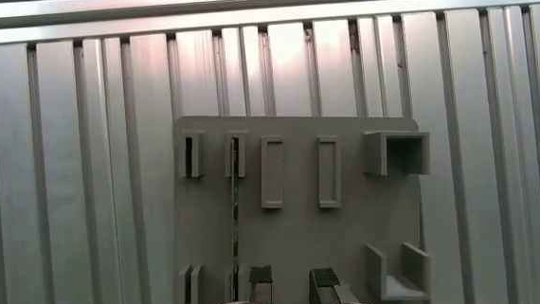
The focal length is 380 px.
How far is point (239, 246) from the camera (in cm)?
31.2
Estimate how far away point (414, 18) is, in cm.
33.1
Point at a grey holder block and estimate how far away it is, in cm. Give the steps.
Position in the image: (408, 283)
Opposite edges: (366, 273), (428, 271)
Apparent size = √((428 − 366)² + (273 − 271)²) = 62 px
Physical size ≈ 4.8 cm
Depth = focal length × physical size / apparent size = 380 × 4.8 / 62 = 29.4 cm
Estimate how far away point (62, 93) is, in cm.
31.9
